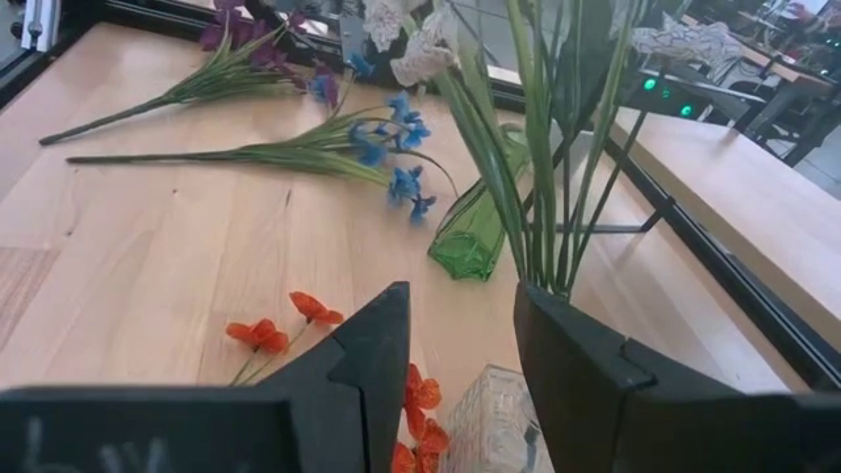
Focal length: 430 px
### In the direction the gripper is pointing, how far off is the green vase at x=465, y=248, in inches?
Roughly 9.5in ahead of the tips.

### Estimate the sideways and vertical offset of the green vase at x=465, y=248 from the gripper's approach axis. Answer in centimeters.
Go 2.7cm right and 8.3cm down.

